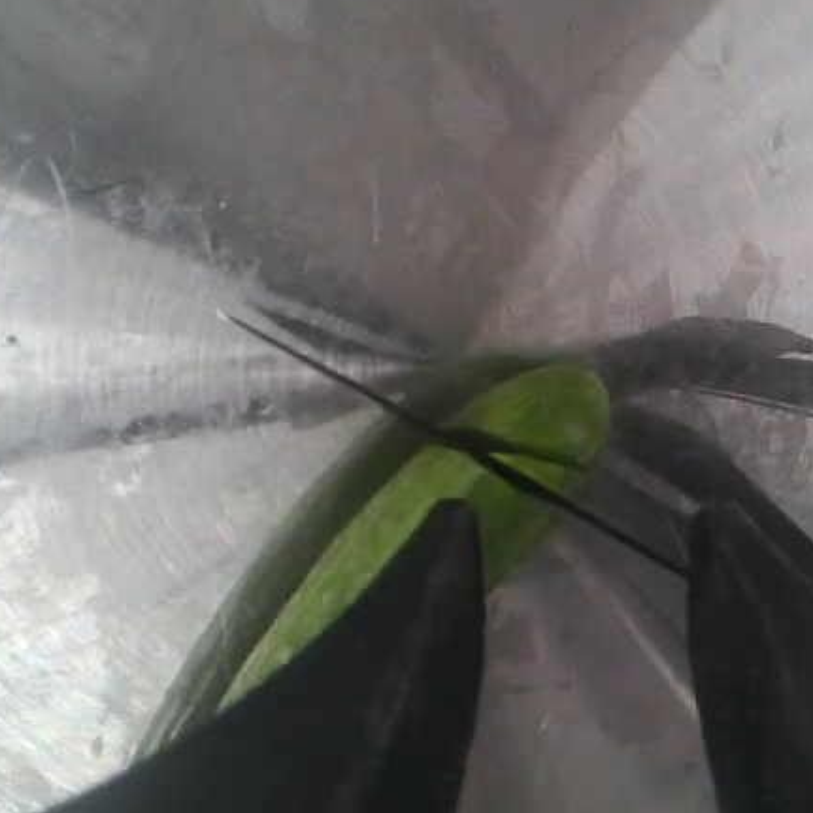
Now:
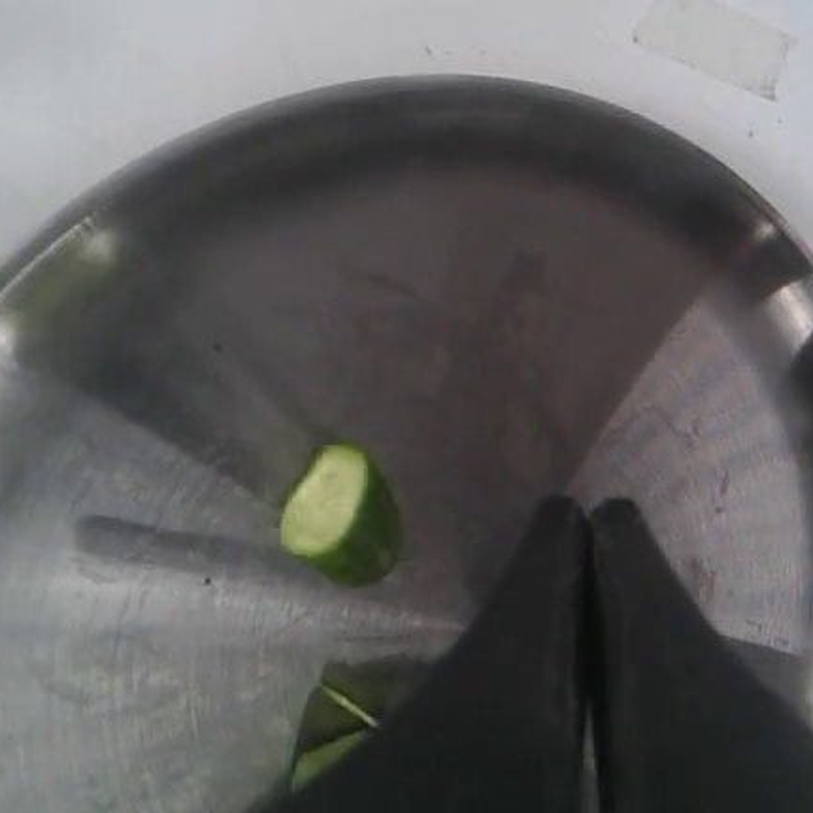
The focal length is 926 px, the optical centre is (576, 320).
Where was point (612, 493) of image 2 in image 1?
[609, 167]
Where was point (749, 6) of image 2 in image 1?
out of view
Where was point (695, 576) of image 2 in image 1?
[746, 263]
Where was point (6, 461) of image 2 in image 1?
out of view
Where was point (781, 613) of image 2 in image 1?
out of view
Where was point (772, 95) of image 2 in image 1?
out of view
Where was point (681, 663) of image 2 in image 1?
on the gripper
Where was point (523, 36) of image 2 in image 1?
out of view
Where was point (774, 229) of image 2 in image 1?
out of view
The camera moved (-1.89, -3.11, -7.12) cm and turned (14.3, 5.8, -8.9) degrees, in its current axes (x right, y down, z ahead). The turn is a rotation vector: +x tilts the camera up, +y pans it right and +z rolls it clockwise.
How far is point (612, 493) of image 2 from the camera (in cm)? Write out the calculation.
Match in image 1: (609, 167)
Lens distortion: small
Without the rotation = (609, 167) rotated by (-14.3, -5.8, 8.9) degrees = (520, 399)
Disparity in y = 399 - 493 = -94 px
Pixels from centre = 399 - 320 = 79 px
Depth = (focal length * move down - pixels from centre * move ahead) / disparity = (926 * (-3.11) - 79 * (-7.12)) / (-94) = (-2879.86 - (-562.48)) / (-94) = -2317.38 / (-94) = 24.7 cm
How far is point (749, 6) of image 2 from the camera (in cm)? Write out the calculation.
Match in image 1: out of view, so can't triangulate
Depth ≈ 25.9 cm
